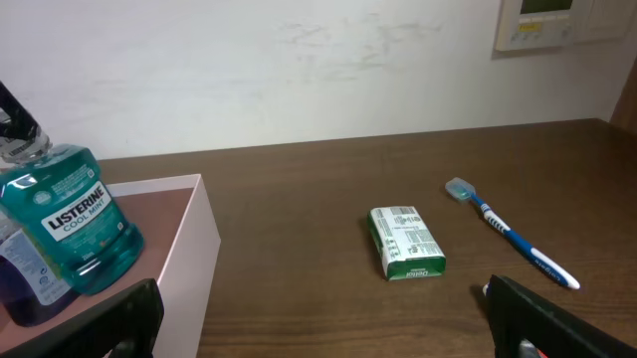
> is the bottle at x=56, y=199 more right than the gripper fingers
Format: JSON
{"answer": false}
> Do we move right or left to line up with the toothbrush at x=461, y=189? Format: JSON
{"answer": "right"}
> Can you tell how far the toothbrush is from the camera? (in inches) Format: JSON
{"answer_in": 16.5}
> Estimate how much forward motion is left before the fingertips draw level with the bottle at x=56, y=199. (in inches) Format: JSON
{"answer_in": 6.1}
